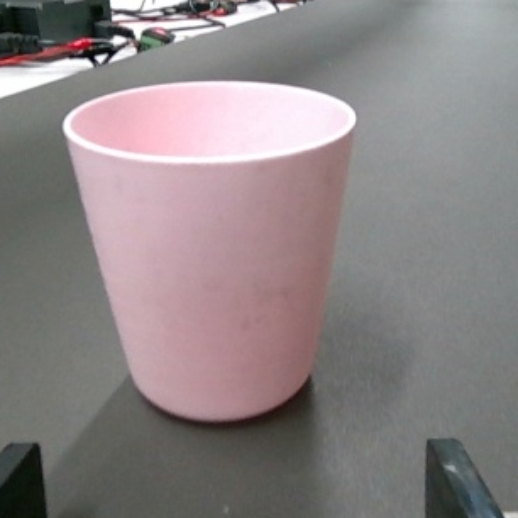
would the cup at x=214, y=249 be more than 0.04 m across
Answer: Yep.
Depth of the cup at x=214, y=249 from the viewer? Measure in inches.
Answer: Its depth is about 6.0 in.
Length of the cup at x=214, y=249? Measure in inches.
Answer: 4.0 in end to end.
